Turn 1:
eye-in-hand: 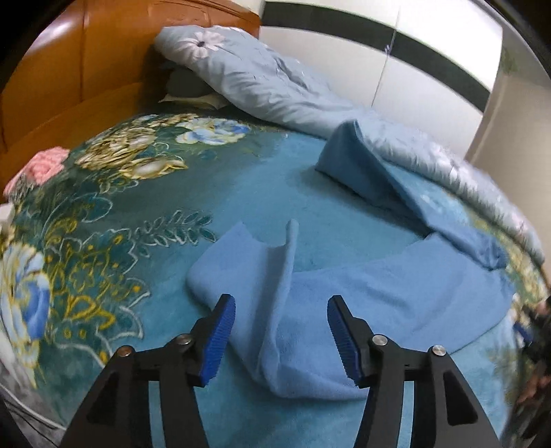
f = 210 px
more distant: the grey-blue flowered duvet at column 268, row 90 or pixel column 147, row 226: The grey-blue flowered duvet at column 268, row 90
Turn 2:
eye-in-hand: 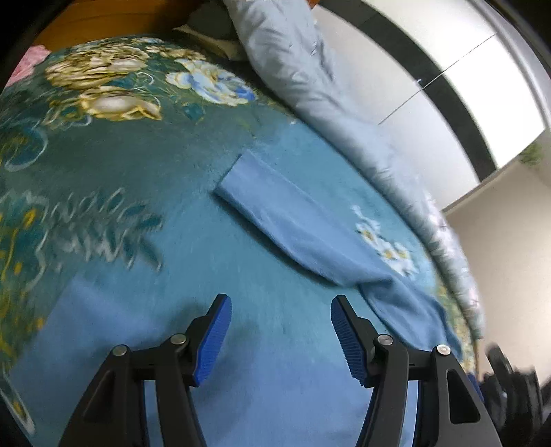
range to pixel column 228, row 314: 0.112m
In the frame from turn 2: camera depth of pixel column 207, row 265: 0.145m
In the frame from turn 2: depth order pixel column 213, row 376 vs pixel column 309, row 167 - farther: Pixel column 309, row 167
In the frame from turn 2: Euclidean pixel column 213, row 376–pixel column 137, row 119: 0.253m
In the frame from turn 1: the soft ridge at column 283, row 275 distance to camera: 0.182m
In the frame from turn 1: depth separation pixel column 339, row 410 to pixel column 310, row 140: 0.363m
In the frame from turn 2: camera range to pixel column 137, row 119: 0.164m
